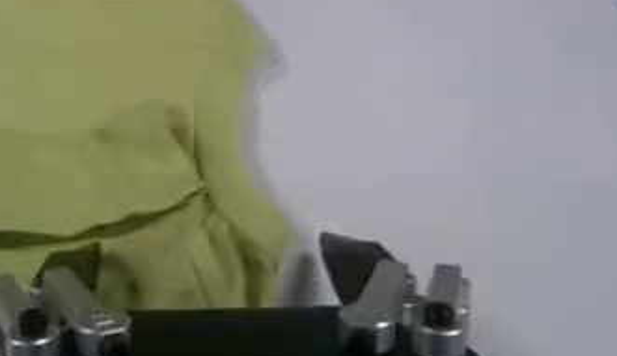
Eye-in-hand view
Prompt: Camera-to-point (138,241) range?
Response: ~238mm.

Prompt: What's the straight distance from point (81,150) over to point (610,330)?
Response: ~219mm.

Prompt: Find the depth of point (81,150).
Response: ~269mm.

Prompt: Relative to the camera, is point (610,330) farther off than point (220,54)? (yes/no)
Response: No.

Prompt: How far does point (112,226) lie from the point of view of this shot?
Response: ~242mm.

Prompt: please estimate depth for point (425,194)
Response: ~282mm.

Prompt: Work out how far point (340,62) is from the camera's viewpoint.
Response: ~353mm.

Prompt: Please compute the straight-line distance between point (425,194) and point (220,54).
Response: ~137mm.

